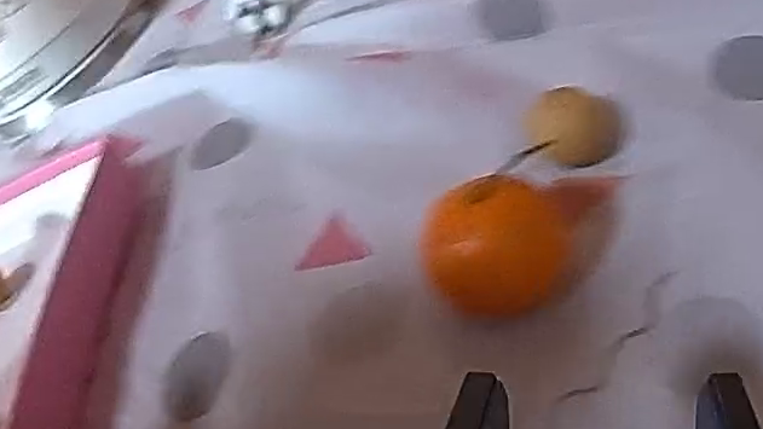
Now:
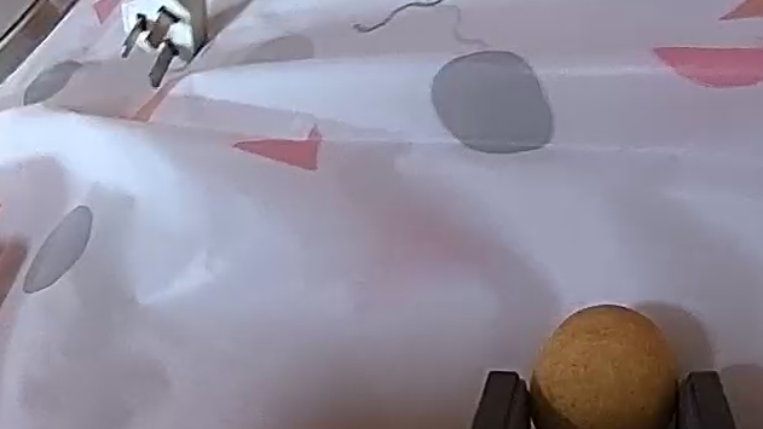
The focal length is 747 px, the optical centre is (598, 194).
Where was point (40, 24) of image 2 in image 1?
[120, 41]
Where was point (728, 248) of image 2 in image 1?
[654, 61]
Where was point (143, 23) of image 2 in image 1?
[245, 9]
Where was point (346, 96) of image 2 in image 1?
[418, 23]
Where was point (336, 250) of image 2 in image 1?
[429, 98]
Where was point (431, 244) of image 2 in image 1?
[486, 85]
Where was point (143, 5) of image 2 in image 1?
out of view
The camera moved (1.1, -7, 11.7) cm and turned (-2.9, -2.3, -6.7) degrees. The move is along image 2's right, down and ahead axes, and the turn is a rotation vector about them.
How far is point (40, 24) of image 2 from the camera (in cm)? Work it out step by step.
Same point in image 1: (120, 41)
Lens distortion: too large to triangulate
Estimated depth: about 30.1 cm
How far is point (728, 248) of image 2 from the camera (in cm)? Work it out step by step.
Same point in image 1: (654, 61)
Lens distortion: small
Corrected for the turn = (654, 61) rotated by (2.9, 2.3, 6.7) degrees = (703, 30)
Disparity in y = 30 - 248 = -218 px
Pixels from centre = 30 - 194 = -164 px
Depth = (focal length * move down - pixels from centre * move ahead) / disparity = (747 * (-7) - (-164) * 11.7) / (-218) = (-5229 - (-1918.8)) / (-218) = -3310.2 / (-218) = 15.2 cm
